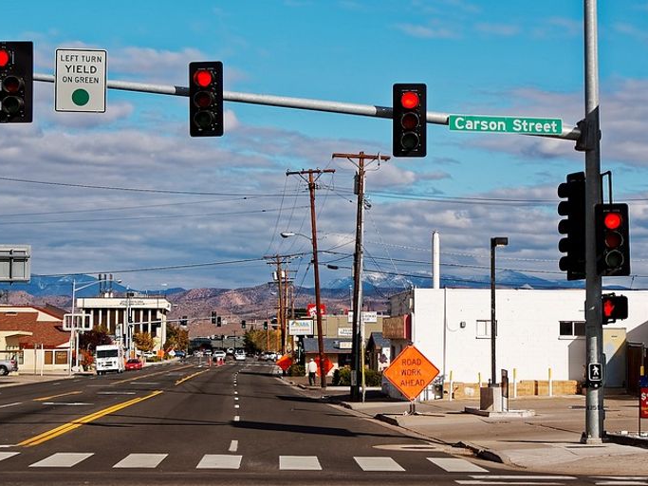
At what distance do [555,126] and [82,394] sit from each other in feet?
113

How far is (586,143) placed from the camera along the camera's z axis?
2194 centimetres

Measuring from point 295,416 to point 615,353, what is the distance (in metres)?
21.8

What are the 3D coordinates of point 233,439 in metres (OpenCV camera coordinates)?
(-1.98, 4.31, 24.87)

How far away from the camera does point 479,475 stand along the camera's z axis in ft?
57.4

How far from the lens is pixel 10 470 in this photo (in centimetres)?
1726

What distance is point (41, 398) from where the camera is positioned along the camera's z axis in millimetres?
46709

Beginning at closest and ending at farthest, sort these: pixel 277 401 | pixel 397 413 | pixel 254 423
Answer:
1. pixel 254 423
2. pixel 397 413
3. pixel 277 401

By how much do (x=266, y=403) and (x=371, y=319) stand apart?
86.8ft

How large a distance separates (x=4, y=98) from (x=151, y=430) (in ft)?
36.2

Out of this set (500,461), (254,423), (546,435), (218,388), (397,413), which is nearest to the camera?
(500,461)

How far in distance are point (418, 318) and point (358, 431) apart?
2598 cm

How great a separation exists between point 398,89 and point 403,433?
11577 millimetres

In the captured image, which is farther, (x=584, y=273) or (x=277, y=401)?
(x=277, y=401)

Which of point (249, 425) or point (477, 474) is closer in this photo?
point (477, 474)

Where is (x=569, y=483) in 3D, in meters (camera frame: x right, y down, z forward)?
(3.56, 3.49, 16.29)

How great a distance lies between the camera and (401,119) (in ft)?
65.4

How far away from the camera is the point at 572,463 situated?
752 inches

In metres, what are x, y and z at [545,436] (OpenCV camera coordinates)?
(5.00, 4.37, 25.40)

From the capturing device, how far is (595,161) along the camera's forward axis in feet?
72.1

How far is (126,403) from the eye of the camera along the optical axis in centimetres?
4166

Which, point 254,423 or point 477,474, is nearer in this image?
point 477,474

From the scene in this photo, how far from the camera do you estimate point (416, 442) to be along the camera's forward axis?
83.1 ft
